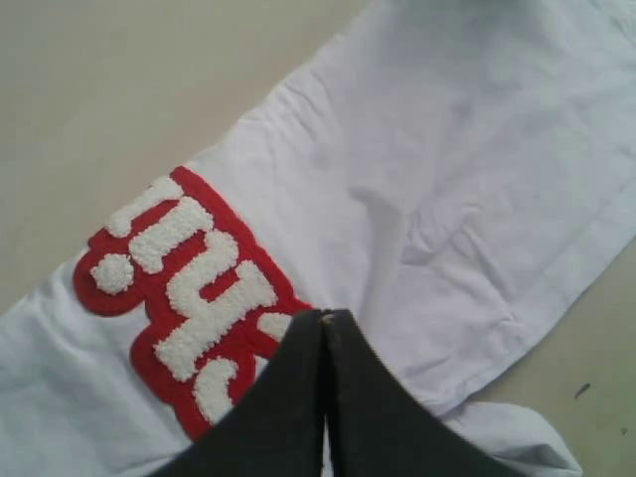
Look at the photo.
**Find the depth of the spot at pixel (22,24). Reply in plain English.**
The depth is 33.5 centimetres.

**What depth would a depth sensor at the camera report for the logo at (190,288)? Reply in plain English.**
About 25.1 centimetres from the camera.

**Estimate how far from the lens the spot at pixel (384,32) is. Reply in plain English.**
Its depth is about 35.7 centimetres.

